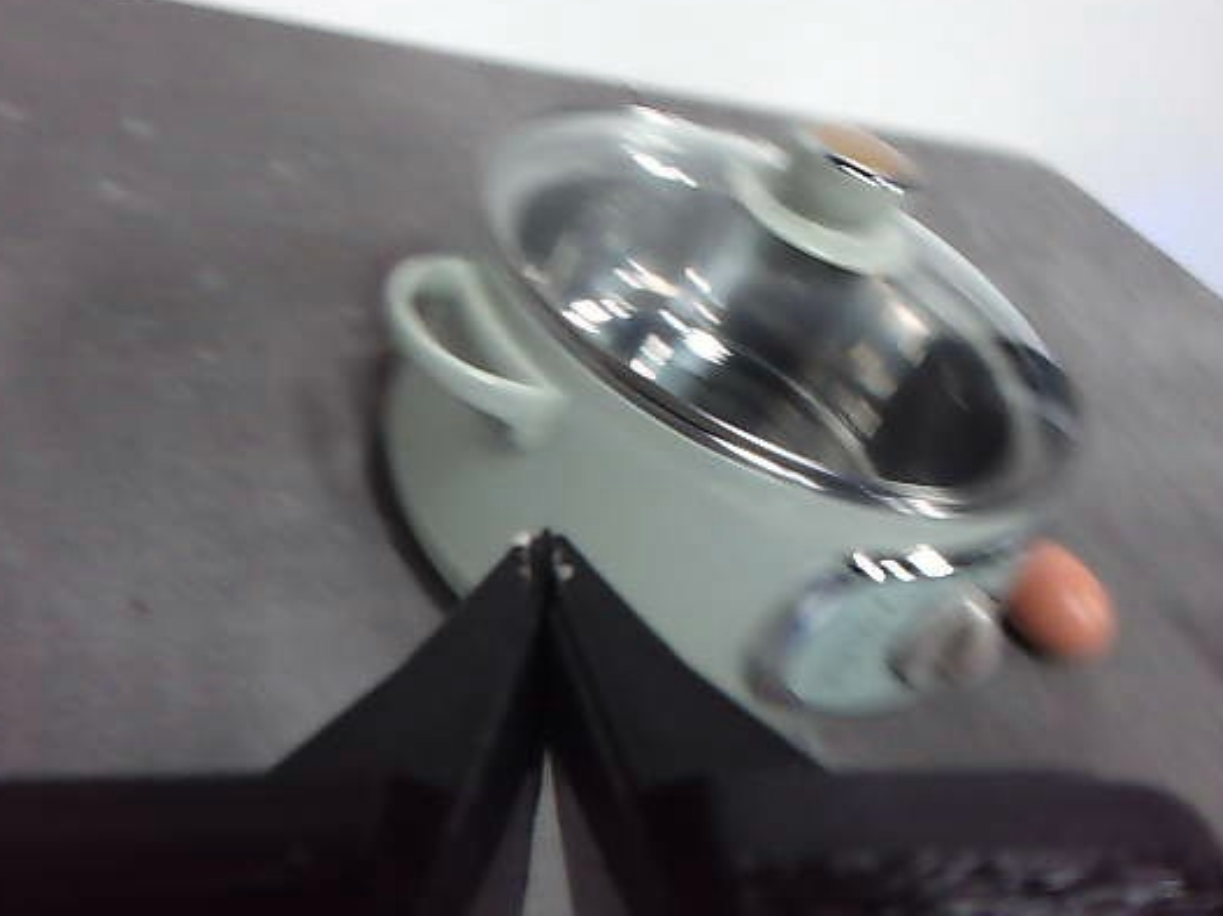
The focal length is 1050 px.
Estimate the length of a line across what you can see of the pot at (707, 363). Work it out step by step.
Physical size: about 22.1 cm
Opposite edges: (390, 283), (1044, 503)
Size in pixels = sqrt((1044 - 390)^2 + (503 - 283)^2) = 690 px
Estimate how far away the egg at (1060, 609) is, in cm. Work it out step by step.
Physical size: about 4.3 cm
Opposite edges: (1032, 642), (1091, 574)
Size in pixels = sqrt((1091 - 1032)^2 + (642 - 574)^2) = 90 px
Distance = focal length * physical size / size in pixels = 1050 * 4.3 / 90 = 50.2 cm
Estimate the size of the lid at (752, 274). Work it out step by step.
Physical size: about 24.0 cm
Opposite edges: (493, 159), (1073, 417)
Size in pixels = sqrt((1073 - 493)^2 + (417 - 159)^2) = 635 px
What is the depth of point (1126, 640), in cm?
52.1
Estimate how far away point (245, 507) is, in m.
0.403
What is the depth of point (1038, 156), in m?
1.098
